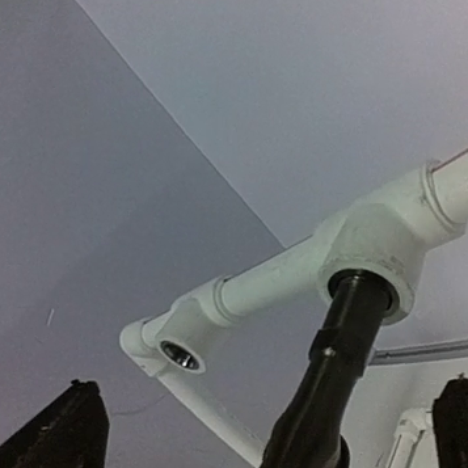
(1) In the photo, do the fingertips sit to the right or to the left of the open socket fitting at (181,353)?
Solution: Right
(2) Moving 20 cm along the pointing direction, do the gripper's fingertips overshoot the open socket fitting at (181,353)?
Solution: Yep
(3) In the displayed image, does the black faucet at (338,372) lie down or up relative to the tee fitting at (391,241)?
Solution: Down
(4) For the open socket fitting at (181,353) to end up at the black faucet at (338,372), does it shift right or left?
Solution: Right
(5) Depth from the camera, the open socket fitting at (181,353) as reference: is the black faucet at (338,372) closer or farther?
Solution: Closer
